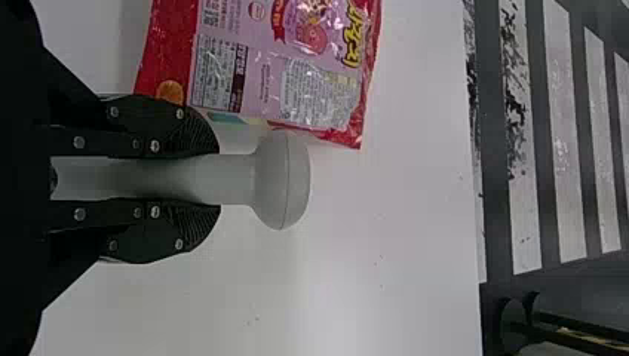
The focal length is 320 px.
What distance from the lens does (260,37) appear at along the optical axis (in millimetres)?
268

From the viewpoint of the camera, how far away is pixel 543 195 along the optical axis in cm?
239.9

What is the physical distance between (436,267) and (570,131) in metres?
3.146

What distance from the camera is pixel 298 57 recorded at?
0.293 meters

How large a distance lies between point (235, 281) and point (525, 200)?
2.459m

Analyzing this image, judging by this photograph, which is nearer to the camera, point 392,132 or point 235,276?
point 235,276

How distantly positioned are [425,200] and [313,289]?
0.212 m

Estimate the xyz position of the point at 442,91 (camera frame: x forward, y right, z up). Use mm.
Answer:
(502, 192, 134)

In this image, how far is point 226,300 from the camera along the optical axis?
0.291m

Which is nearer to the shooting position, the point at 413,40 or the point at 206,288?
the point at 206,288

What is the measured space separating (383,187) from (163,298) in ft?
0.892

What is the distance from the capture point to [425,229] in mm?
453

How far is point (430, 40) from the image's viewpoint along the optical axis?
496 millimetres

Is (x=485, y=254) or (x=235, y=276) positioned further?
(x=485, y=254)

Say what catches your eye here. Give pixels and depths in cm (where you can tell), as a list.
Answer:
- snack bag (297,67): 29.4 cm
- scanner (282,180)

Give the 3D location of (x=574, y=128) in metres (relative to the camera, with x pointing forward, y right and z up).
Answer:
(2.851, 2.280, 0.432)

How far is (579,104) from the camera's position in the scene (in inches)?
116.54

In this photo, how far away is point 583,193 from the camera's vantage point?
2.851 m
